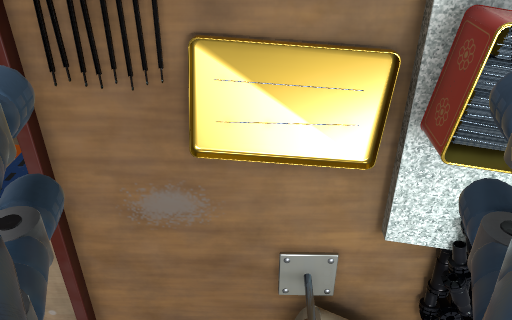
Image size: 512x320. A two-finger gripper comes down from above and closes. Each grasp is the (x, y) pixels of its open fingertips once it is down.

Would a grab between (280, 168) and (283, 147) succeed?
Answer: Yes

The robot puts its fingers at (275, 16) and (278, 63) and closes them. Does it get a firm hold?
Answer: Yes

